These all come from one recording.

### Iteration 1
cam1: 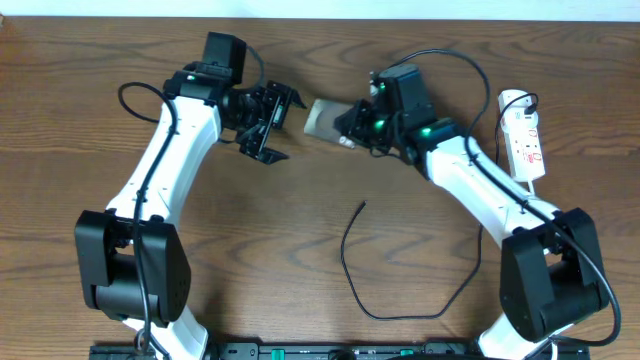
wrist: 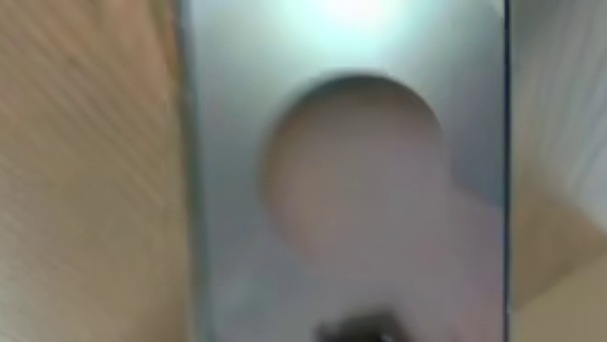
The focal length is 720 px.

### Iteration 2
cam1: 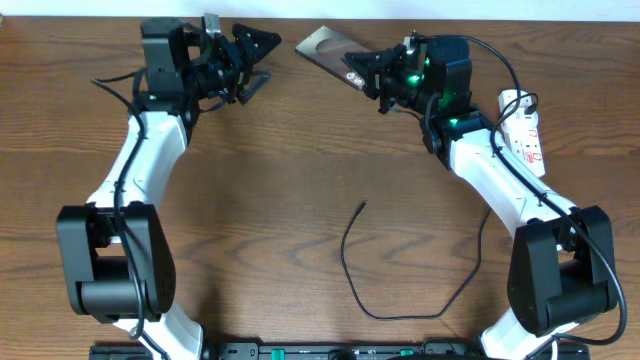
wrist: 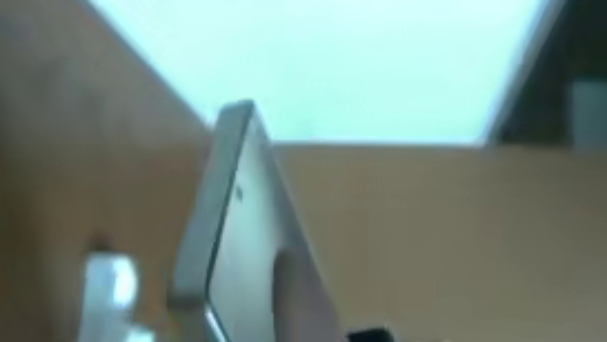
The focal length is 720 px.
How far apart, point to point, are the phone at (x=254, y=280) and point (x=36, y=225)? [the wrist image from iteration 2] ~40.2 centimetres
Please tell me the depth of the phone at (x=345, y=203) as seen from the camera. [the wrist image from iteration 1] ~16.3 centimetres
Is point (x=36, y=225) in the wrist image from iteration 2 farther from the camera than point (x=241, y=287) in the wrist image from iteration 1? yes
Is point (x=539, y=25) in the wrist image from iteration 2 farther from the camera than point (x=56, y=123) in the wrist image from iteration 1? yes
